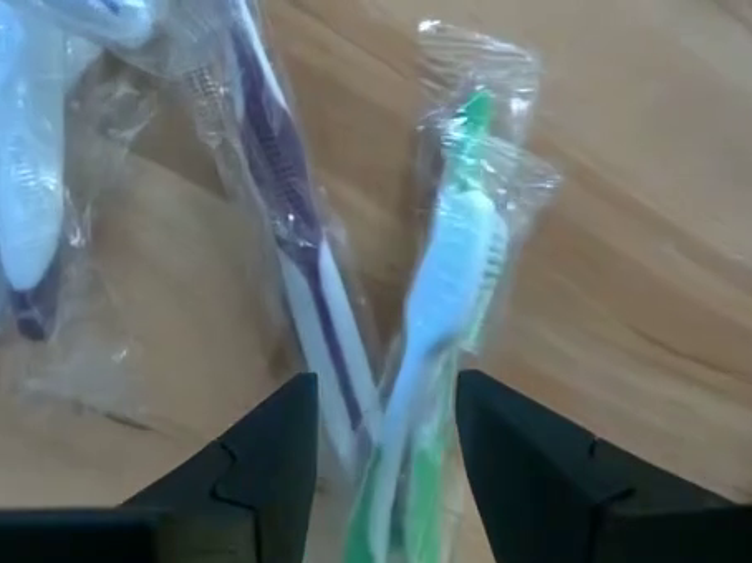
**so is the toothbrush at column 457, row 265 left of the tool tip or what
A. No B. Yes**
A

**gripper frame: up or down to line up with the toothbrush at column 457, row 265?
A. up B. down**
A

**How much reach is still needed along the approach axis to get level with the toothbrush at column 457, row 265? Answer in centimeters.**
1.3 cm.

